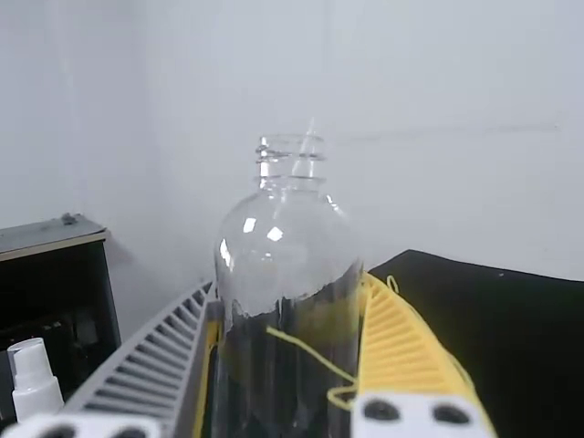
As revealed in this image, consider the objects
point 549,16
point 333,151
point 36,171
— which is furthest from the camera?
point 36,171

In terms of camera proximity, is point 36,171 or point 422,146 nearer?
point 422,146

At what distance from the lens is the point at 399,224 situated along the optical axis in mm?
549

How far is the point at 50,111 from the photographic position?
3.470 ft

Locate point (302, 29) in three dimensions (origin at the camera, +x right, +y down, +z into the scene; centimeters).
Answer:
(2.9, -26.2, 59.4)

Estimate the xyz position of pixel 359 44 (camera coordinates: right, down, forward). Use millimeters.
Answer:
(99, -218, 537)

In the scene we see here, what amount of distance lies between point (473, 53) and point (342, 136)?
0.636 feet

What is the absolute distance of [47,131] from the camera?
3.497 feet

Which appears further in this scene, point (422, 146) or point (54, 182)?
point (54, 182)

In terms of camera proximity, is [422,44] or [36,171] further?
[36,171]

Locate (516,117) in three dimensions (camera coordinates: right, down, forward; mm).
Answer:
(240, -98, 426)

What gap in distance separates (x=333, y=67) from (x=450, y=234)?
270 millimetres

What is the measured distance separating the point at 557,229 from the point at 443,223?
119 mm

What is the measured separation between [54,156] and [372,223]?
0.90 meters

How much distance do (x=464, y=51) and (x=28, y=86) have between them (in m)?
1.01

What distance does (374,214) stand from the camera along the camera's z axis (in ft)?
1.88

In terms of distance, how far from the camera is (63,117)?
107.6 centimetres

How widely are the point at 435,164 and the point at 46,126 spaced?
0.98 m

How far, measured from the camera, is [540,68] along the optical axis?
0.40 m

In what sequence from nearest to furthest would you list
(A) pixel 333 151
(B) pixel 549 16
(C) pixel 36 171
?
(B) pixel 549 16
(A) pixel 333 151
(C) pixel 36 171

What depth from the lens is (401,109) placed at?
1.687 ft

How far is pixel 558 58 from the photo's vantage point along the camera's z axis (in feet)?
1.28

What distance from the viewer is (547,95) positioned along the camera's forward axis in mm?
404
